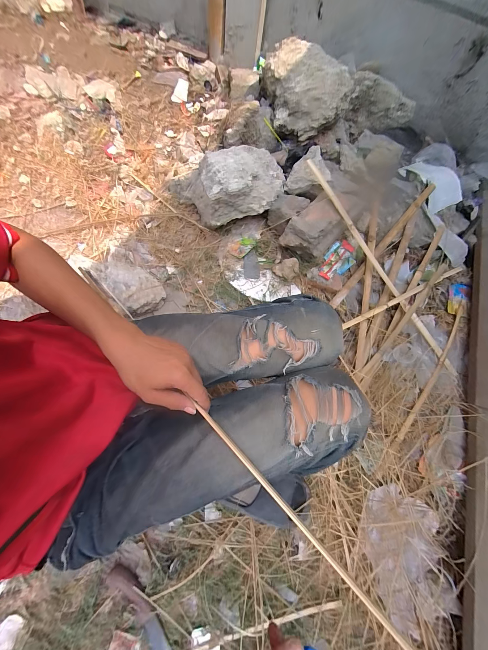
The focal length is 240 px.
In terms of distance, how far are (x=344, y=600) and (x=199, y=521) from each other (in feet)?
1.27

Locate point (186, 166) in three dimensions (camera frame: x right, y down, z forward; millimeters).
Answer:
(-235, -665, 970)

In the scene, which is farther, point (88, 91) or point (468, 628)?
point (88, 91)

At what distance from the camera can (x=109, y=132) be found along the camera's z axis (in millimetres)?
958

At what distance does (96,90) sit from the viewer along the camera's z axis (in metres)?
0.99

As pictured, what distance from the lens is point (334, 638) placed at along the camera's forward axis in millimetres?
595

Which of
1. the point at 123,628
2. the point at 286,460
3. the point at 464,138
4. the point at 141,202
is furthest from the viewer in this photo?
the point at 464,138

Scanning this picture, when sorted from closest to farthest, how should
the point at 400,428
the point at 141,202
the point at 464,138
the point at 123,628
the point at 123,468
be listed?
the point at 123,468, the point at 123,628, the point at 400,428, the point at 141,202, the point at 464,138

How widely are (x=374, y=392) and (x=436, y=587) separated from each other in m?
0.47

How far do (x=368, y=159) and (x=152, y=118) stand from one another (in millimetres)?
979

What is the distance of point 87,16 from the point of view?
109.8 centimetres

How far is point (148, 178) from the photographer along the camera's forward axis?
0.95 m

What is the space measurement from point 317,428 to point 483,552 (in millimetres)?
733

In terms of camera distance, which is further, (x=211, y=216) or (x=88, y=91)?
(x=88, y=91)

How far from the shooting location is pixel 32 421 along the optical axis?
11.32 inches

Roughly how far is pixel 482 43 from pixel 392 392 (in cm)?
133.4

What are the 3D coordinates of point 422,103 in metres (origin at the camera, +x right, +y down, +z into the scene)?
(0.821, -1.022, 1.028)

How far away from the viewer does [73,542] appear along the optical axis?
0.34 meters

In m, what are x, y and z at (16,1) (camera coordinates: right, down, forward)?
(-1.009, -1.442, 1.010)

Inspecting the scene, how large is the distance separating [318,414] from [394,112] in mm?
1450

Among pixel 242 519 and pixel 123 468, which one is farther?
pixel 242 519

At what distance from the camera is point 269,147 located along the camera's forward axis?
1.00 metres

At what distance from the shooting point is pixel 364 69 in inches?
40.08
